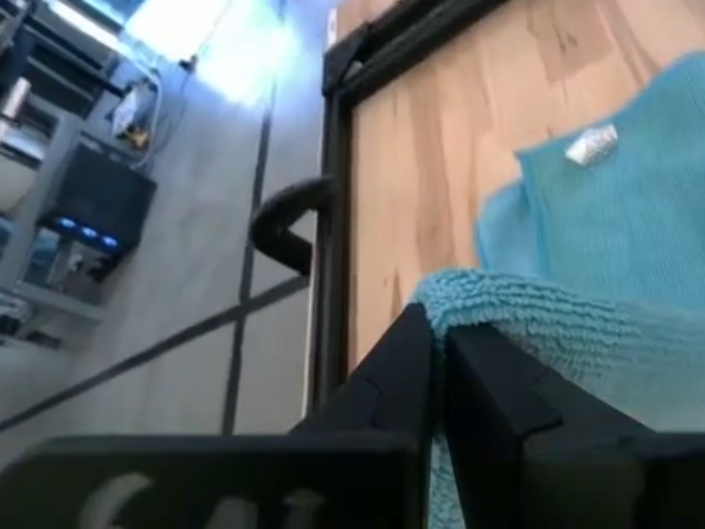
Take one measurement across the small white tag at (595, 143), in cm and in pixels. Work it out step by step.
True size ≈ 2.8 cm
Edge pixels: (577, 162), (613, 126)
Size in the image = √((613 − 577)² + (162 − 126)²) = 51 px
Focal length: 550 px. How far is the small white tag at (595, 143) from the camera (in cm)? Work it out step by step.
Depth = focal length × true size ÷ size in the image = 550 × 2.8 ÷ 51 = 30.2 cm
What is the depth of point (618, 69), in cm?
32.9
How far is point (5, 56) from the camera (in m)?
3.274
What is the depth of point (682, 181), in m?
0.270
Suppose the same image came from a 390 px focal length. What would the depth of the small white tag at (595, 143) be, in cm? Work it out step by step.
Depth = focal length × true size ÷ size in the image = 390 × 2.8 ÷ 51 = 21.4 cm
